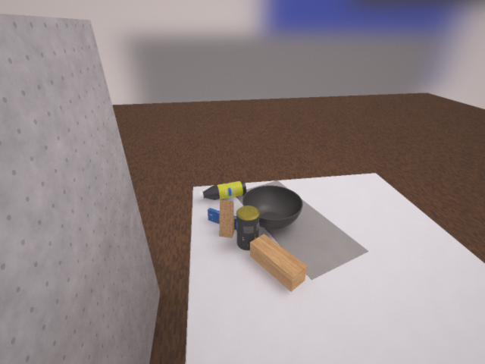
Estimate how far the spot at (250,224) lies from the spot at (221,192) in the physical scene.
28 centimetres
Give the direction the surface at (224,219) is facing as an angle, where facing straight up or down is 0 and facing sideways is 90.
75°
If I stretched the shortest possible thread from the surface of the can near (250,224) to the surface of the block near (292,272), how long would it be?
1 centimetre
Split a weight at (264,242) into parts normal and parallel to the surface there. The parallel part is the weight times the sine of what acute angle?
0°
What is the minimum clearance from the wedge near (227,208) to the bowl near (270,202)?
4 centimetres
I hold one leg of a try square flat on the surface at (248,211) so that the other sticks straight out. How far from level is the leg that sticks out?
90°
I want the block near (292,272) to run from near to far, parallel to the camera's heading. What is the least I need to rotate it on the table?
39°
